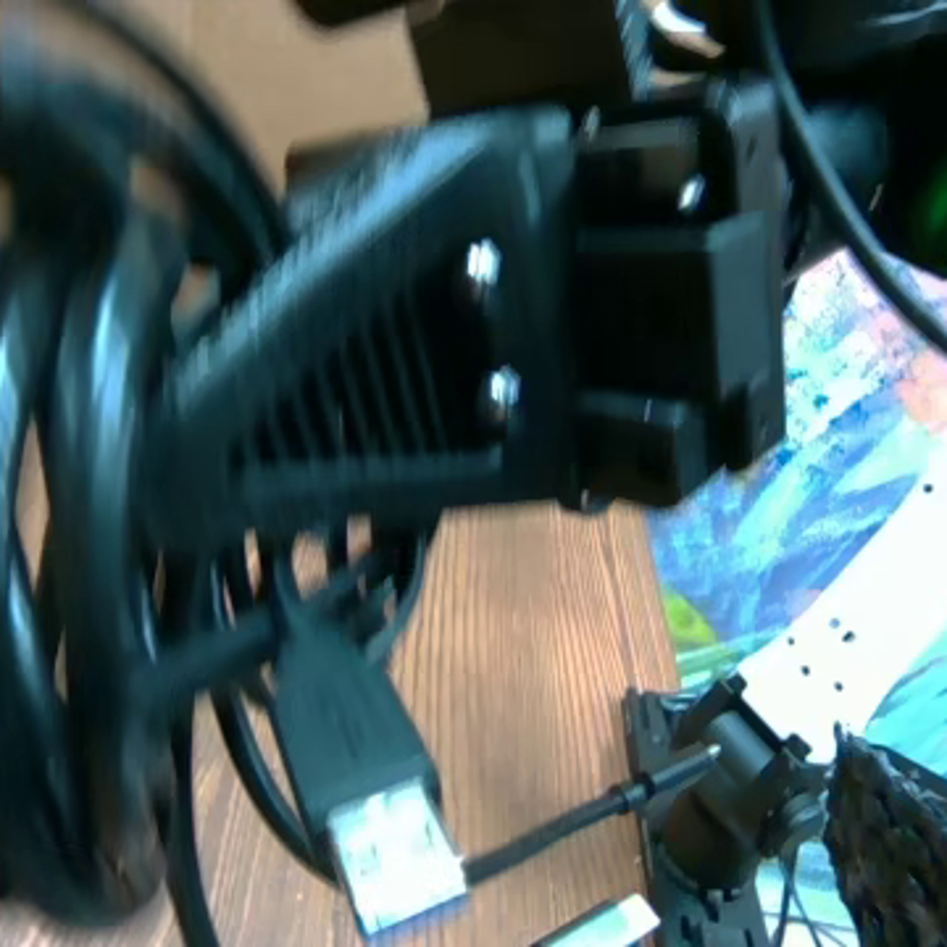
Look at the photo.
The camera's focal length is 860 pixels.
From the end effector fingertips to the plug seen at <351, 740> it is 0.010 m.
